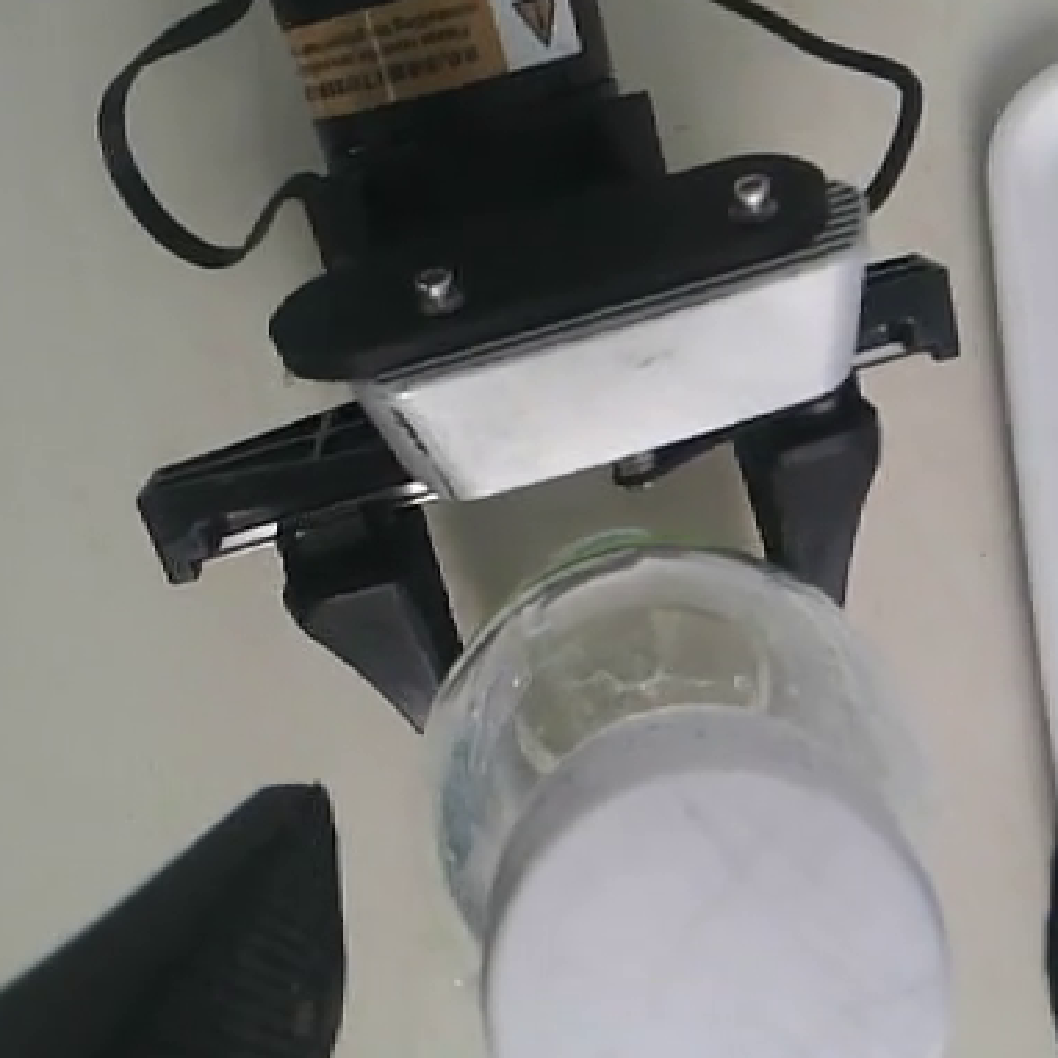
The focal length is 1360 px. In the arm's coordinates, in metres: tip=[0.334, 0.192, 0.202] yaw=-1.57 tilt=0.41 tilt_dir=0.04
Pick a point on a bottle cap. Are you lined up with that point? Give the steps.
Bottle cap: at (718, 1003)
Where the gripper would land: (704, 888)
Error right in the picture ≈ 0.002 m
Error up in the picture ≈ -0.007 m
Picture right, in the arm's axes = (cos(yaw), sin(yaw)) = (cos(-1.57), sin(-1.57)) = (0.001, -1.000)
Picture up, in the arm's axes = (-sin(yaw), cos(yaw)) = (1.000, 0.001)
Move = error right · picture right + error up · picture up = 0.002 · (0.001, -1.000) + (-0.007) · (1.000, 0.001) = (-0.007, -0.002) m
Goal = tip + move = (0.334, 0.192) + (-0.007, -0.002) = (0.327, 0.190) m
Distance to move = √((-0.007)² + (-0.002)²) = 0.007 m
Lined up (within 0.02 m)? 0.007 < 0.02, so yes
